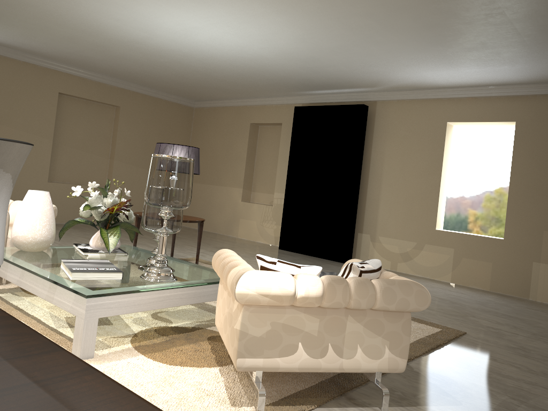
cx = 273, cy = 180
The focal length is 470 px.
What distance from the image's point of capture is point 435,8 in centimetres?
357

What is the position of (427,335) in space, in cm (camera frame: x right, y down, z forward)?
(103, 105, 318)

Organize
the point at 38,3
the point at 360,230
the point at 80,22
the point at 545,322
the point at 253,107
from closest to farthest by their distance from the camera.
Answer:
the point at 545,322 < the point at 38,3 < the point at 80,22 < the point at 360,230 < the point at 253,107

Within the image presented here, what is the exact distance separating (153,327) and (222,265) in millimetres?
882

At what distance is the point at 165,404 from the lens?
71.3 inches

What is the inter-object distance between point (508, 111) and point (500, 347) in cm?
318

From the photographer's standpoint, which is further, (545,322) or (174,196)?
(545,322)

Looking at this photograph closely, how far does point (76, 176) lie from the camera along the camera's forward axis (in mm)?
7451

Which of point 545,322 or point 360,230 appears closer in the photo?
point 545,322

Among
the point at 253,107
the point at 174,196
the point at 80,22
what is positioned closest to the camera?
the point at 174,196

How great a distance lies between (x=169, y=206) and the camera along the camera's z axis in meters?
2.53

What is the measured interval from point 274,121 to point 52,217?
4984 mm

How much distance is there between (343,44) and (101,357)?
3.58 metres

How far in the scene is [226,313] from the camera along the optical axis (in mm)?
2117

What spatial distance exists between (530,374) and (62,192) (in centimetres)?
650

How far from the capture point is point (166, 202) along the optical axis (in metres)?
2.52

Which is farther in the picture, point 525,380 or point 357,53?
point 357,53

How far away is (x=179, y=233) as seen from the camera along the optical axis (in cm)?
761

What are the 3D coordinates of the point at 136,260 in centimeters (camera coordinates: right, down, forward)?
(-113, 66, 389)

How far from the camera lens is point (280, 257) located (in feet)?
20.3

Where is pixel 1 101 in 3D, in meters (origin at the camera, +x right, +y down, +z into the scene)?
(-3.69, -1.06, 6.41)

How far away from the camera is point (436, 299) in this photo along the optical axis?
178 inches

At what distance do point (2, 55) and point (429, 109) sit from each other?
5.67m
